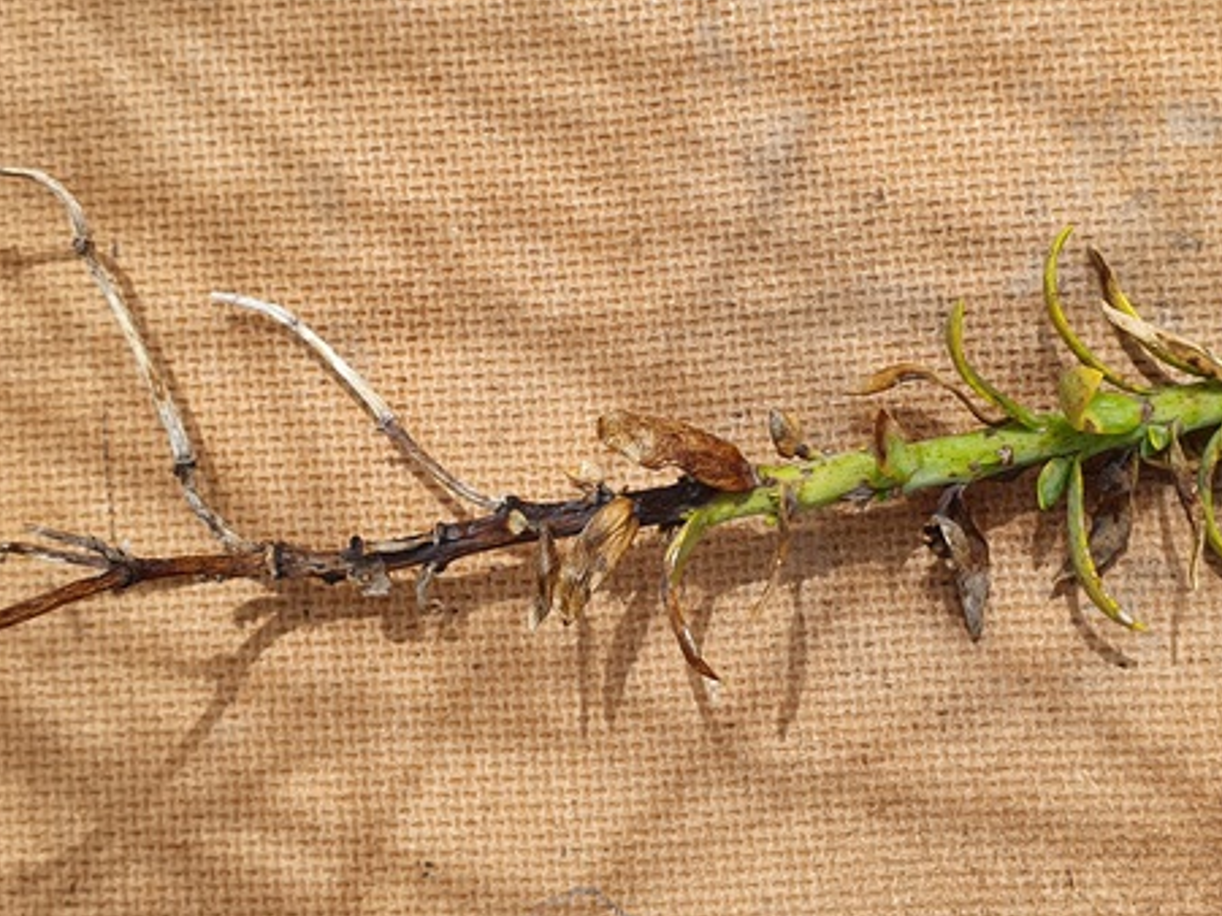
From where this photo was taken, how far away is the green leaf at x=1087, y=565? ~0.265 meters
Tell me how far into the scene the curled green leaf at x=1207, y=505 sits, measured from the camera. ~0.264 meters
How long is the green leaf at x=1087, y=565 please? ~0.019 meters
Work out how far the withered brown leaf at x=678, y=451 is from the camera's viewpoint. ~0.257 meters
what's the real distance the green leaf at x=1087, y=565 to the withered brown leaf at x=678, y=451 ~0.051 meters
Teleop here, how wide is the withered brown leaf at x=678, y=451 so I can set the jaws? ~0.005 meters
